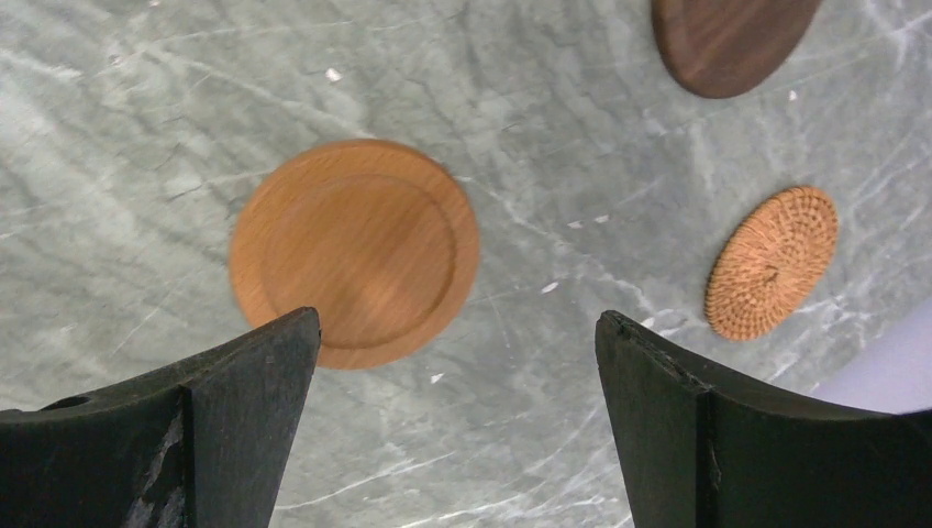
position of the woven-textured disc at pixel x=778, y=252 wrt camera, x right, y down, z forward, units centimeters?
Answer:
(17.4, -0.5, 27.1)
